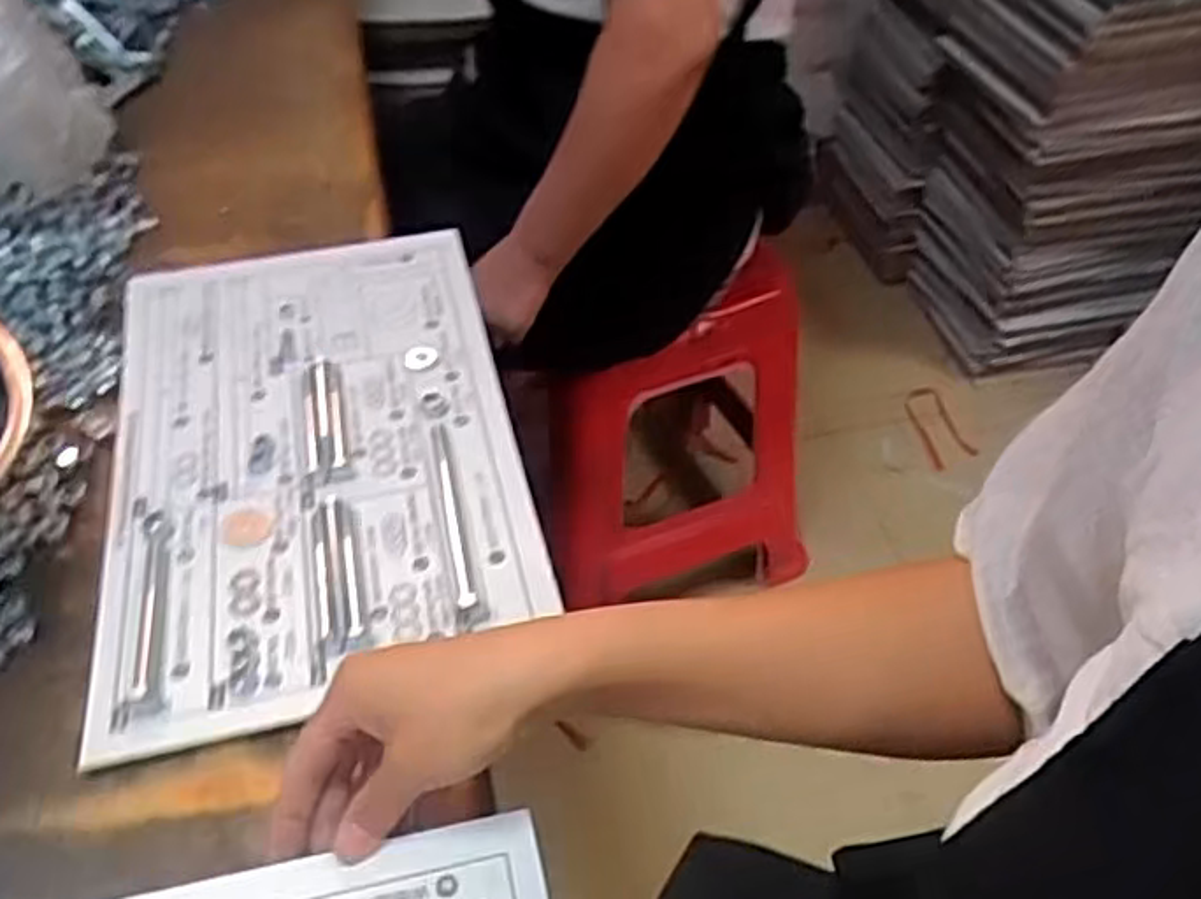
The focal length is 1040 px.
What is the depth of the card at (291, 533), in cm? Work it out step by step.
Edges: (308, 250), (304, 719)
Real span ≈ 29.1 cm
Span in the image = √((308 - 304)² + (719 - 250)²) = 469 px
Distance from the camera = focal length × real span / span in the image = 1040 × 29.1 / 469 = 64.5 cm
